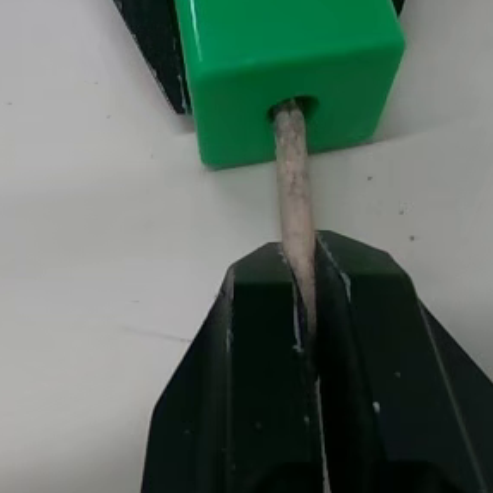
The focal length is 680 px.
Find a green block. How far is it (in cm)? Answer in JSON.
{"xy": [287, 16], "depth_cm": 9.0}
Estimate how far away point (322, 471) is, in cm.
6.1
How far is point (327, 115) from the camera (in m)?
0.100
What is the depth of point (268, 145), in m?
0.105
